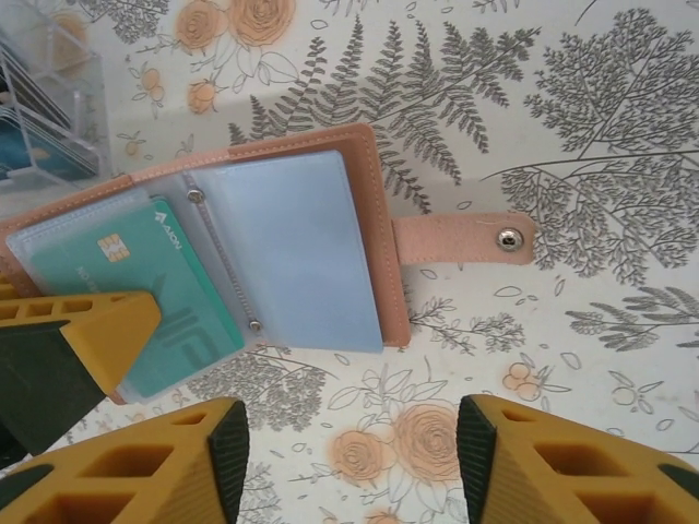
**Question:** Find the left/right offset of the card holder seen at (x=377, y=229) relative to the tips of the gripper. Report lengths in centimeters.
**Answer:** My estimate is 1.0 cm right.

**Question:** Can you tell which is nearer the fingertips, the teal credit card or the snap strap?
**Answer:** Pretty sure it's the snap strap.

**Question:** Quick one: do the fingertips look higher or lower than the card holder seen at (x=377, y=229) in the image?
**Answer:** In the image, the fingertips appear lower than the card holder seen at (x=377, y=229).

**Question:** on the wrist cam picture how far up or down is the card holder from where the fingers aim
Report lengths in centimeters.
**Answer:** Estimate: 0.6 cm up.

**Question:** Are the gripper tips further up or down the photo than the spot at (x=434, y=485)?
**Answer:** The gripper tips are further up in the photo.

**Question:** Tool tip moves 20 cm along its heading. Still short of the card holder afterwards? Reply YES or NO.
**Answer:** NO

